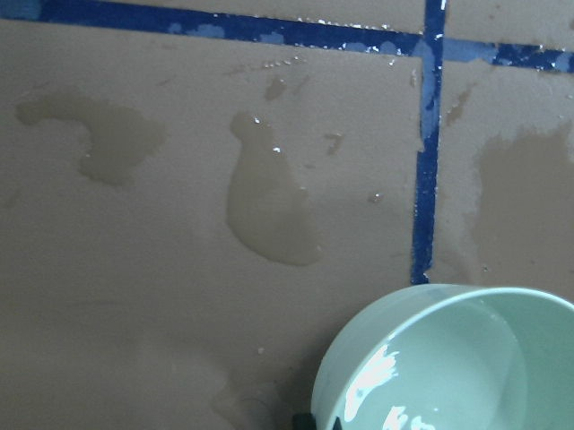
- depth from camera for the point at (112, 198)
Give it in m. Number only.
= 0.161
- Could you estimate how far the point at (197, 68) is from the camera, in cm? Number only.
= 16.3
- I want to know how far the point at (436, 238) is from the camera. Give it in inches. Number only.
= 7.5
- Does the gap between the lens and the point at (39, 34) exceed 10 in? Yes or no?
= No
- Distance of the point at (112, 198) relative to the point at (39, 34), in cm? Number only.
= 6.4
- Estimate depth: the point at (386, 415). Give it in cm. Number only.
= 18.2
